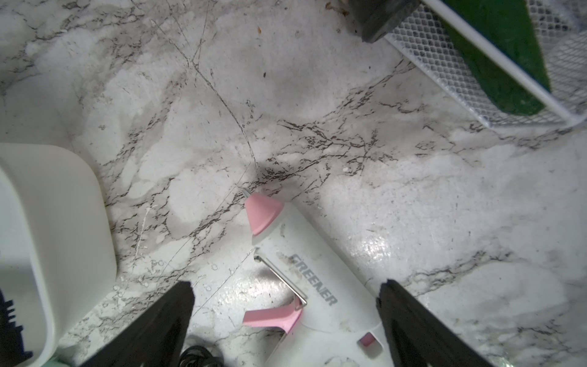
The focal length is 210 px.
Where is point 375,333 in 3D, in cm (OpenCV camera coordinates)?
(6.4, 10.4, 14.7)

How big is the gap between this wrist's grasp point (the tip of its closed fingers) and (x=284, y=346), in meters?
0.101

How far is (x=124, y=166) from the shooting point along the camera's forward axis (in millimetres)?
187

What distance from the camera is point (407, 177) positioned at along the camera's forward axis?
0.165 metres

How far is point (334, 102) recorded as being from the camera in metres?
0.162

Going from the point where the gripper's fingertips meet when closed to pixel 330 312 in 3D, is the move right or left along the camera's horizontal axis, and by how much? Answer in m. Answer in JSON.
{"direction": "right", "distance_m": 0.031}

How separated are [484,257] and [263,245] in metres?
0.182

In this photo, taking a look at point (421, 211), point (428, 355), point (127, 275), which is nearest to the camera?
point (428, 355)

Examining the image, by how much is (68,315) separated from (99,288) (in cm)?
3.4

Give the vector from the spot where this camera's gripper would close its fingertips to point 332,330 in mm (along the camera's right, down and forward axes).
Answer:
(33, 51, 51)

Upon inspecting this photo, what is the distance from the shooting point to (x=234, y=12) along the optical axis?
0.523 ft

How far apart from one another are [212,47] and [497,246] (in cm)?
27.5

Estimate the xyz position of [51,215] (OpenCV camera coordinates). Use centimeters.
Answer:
(-15.9, 2.4, 13.9)

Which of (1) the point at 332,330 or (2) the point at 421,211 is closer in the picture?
(1) the point at 332,330

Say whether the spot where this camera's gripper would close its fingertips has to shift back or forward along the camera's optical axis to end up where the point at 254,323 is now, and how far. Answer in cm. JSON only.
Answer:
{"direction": "forward", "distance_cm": 7.0}

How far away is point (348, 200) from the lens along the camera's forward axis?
0.173 meters

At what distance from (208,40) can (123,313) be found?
261 millimetres

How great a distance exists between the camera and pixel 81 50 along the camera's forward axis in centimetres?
17.5

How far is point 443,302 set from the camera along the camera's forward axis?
0.178m

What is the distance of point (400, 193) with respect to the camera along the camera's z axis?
16.8 cm

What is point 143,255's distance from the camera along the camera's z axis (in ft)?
0.654

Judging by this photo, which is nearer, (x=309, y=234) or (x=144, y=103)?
(x=309, y=234)

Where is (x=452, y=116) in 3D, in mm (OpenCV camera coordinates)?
(127, -44, 155)

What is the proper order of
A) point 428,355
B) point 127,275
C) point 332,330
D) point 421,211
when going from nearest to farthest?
point 428,355, point 332,330, point 421,211, point 127,275

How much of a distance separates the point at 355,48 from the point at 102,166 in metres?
0.239

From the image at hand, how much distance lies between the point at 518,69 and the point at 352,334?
174 mm

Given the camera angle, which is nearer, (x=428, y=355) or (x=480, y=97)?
(x=428, y=355)
